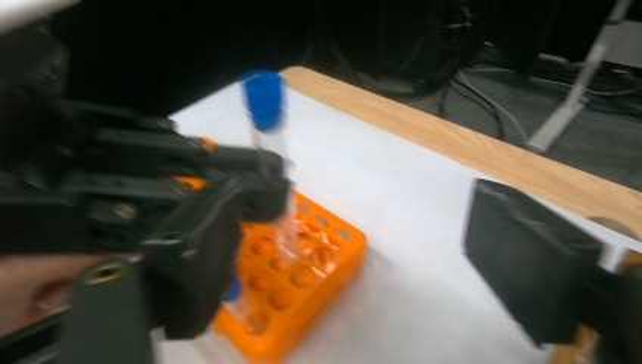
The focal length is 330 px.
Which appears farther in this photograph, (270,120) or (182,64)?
(182,64)

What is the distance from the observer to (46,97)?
0.146 metres

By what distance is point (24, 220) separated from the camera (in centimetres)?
11.1

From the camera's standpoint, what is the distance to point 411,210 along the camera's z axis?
1.132ft

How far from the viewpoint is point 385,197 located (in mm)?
360

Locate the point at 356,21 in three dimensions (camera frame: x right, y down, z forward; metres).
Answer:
(0.159, -0.702, 1.445)

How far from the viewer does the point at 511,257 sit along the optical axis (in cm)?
7.2

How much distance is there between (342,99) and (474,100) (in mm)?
1308

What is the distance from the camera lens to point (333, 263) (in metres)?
0.251

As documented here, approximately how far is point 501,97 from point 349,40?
0.800 metres

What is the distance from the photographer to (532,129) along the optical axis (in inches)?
55.84

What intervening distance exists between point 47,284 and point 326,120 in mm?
390

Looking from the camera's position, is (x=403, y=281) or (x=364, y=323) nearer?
(x=364, y=323)

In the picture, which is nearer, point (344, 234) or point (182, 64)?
point (344, 234)

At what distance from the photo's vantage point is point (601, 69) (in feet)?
5.448

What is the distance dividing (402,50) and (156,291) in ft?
5.213

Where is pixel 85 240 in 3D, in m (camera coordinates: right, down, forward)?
(-0.086, 0.021, 0.119)
